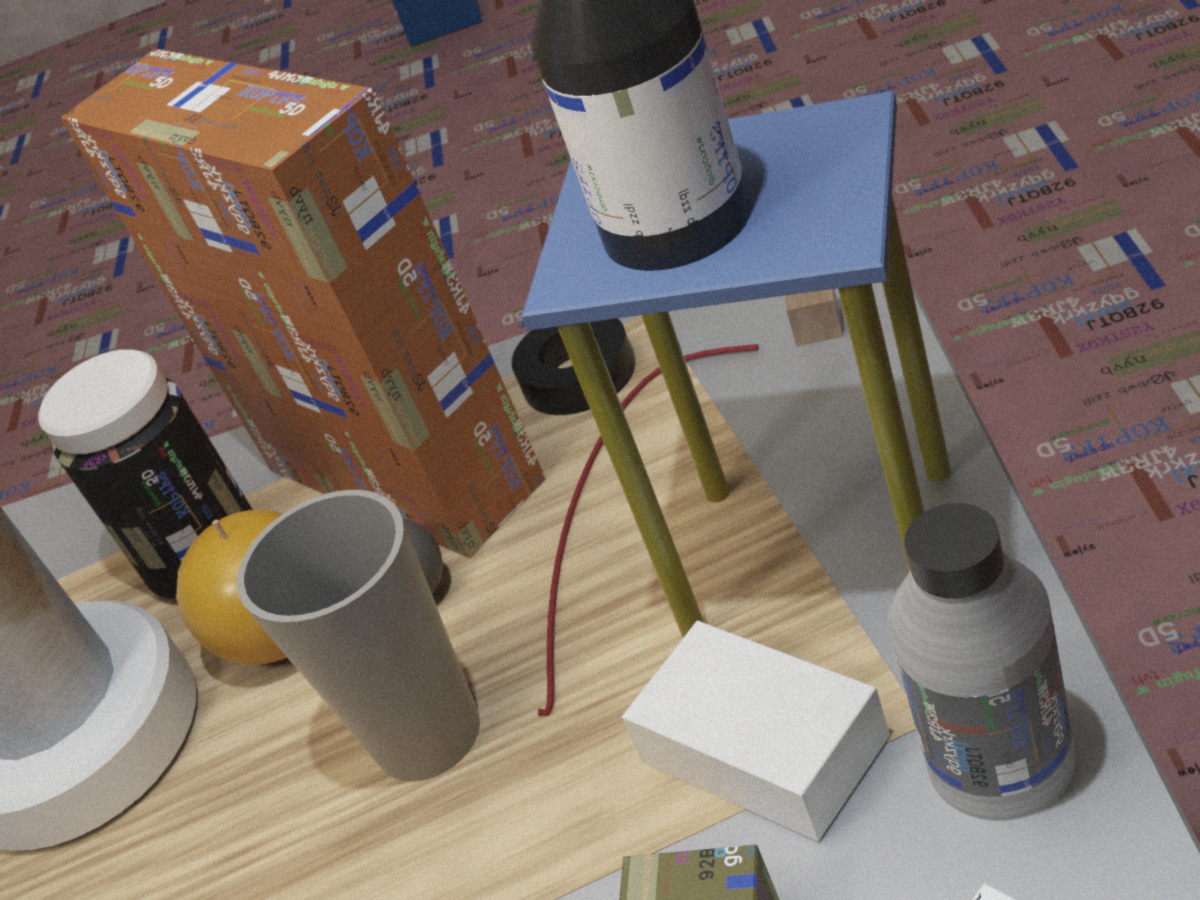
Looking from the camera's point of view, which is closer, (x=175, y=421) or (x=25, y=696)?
(x=25, y=696)

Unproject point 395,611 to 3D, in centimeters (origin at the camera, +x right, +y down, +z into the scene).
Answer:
(-7.7, 6.1, 60.0)

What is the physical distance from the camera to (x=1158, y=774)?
22.21 inches

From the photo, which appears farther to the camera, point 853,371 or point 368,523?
point 853,371

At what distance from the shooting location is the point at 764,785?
1.899 feet

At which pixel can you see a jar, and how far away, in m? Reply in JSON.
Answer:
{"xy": [139, 460], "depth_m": 0.731}

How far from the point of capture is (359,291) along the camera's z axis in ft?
2.168

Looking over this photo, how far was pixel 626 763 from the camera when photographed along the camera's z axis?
63.7cm

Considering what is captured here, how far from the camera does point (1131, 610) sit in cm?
146.9

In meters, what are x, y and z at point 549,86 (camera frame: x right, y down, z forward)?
(-0.016, -0.118, 0.517)

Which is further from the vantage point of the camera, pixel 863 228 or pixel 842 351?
pixel 842 351

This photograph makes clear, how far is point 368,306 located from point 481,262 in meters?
1.583

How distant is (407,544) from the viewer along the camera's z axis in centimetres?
60.6

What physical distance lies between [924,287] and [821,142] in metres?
1.364

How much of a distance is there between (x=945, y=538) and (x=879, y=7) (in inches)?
81.31

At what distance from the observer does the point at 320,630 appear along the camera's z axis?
23.11 inches

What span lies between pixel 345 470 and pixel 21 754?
0.197 metres

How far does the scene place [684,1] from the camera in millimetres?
503
